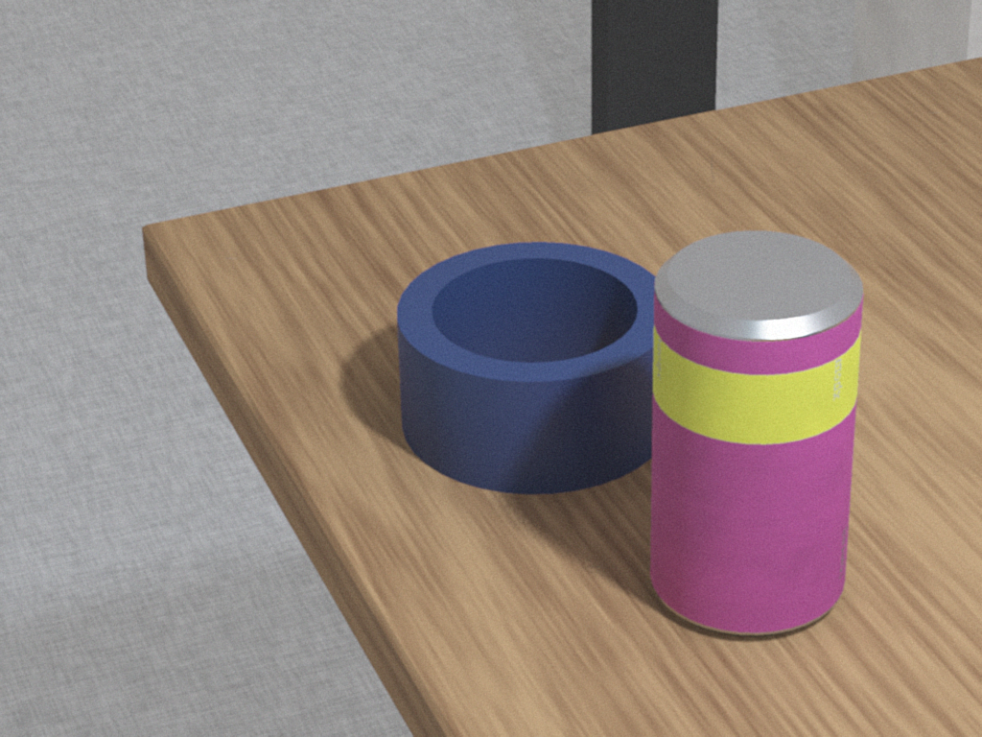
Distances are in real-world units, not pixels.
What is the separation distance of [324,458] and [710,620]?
175mm

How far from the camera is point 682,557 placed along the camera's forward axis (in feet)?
2.755

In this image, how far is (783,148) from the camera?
1.153 metres

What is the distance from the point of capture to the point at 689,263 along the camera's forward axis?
2.679 feet

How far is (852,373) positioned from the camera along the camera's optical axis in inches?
31.91

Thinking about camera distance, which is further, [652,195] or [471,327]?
[652,195]

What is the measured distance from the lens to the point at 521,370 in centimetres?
90.4

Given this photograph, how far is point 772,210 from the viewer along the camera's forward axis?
1.103 m

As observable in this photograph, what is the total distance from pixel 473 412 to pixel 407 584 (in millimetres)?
71

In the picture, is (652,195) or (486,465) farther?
(652,195)

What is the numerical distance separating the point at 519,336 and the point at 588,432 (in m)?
0.089

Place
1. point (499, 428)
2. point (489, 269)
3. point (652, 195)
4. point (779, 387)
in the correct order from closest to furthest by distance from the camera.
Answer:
point (779, 387)
point (499, 428)
point (489, 269)
point (652, 195)

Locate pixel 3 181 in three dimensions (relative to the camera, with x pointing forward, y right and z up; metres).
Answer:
(2.630, -0.502, 0.192)

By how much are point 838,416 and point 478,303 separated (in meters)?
0.205

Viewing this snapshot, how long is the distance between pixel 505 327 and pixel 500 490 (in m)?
0.087

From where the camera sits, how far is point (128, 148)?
2690 millimetres

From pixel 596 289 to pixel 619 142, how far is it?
0.671ft

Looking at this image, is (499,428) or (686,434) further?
(499,428)

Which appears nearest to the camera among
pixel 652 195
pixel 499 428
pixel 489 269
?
pixel 499 428

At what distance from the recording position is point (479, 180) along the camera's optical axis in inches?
44.57

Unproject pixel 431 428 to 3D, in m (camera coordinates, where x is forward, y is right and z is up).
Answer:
(0.929, -0.022, -0.022)

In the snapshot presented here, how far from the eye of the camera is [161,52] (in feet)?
9.494

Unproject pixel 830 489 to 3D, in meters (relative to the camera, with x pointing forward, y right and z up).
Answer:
(0.825, 0.110, -0.039)
